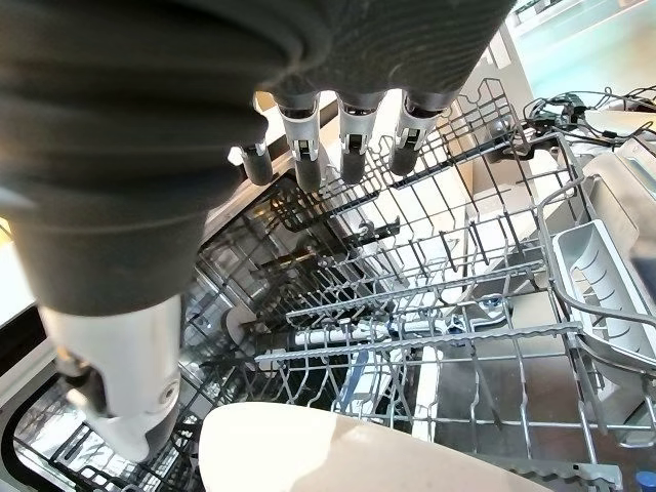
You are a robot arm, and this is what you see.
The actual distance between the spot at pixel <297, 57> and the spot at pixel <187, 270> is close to 47 mm.
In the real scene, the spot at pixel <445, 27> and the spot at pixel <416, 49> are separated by 7 mm, point to point.
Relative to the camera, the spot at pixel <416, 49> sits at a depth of 72 mm.
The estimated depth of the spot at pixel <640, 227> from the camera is 290 mm.
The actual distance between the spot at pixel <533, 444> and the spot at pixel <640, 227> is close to 225 mm.
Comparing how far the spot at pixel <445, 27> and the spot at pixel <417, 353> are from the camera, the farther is the spot at pixel <417, 353>.
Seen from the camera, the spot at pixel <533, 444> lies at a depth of 219 mm.
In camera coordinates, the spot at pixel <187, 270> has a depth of 67 mm.
